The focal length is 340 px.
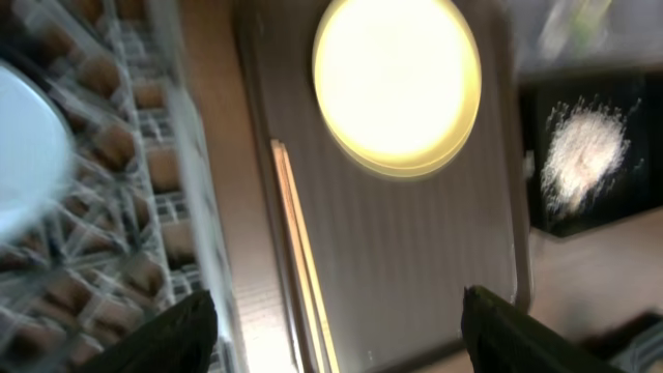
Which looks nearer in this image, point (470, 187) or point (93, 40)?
point (93, 40)

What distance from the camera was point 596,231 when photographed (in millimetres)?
466

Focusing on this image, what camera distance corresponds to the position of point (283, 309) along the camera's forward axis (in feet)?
1.054

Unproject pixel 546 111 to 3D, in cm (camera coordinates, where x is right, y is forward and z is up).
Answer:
(26.6, 41.9, 9.5)

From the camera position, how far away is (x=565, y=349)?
0.062m

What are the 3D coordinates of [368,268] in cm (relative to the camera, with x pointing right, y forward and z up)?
(3.5, 35.0, -8.5)

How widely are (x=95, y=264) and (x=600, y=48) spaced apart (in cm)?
59.1

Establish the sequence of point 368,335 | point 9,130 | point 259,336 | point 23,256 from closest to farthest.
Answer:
point 9,130, point 23,256, point 259,336, point 368,335

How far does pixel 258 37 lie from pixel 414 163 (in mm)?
194

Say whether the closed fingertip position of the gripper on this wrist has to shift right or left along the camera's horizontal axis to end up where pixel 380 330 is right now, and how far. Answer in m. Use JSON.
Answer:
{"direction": "right", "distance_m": 0.051}

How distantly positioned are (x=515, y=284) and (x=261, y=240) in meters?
0.321

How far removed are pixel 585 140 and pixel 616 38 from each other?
14.1 centimetres

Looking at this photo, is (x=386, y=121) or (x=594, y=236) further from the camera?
(x=594, y=236)

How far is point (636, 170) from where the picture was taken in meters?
0.484

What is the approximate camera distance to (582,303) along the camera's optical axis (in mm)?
466

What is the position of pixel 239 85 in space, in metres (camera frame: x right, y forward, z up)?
(-0.083, 0.297, 0.090)

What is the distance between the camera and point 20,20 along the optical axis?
237 millimetres

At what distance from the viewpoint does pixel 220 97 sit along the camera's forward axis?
0.958 ft

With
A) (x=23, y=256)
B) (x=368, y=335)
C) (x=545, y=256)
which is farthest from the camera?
(x=545, y=256)

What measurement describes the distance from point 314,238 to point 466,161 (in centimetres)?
19.6

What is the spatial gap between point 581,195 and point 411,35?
319 millimetres

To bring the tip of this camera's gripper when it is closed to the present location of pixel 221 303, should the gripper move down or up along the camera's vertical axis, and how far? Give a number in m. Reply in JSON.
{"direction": "down", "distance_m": 0.068}

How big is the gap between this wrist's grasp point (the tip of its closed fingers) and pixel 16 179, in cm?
19.3

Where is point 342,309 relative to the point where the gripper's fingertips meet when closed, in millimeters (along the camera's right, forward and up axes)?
(9, 247, -91)

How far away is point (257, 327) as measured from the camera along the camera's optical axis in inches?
12.36

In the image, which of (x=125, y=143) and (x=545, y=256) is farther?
(x=545, y=256)

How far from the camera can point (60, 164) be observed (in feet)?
0.654
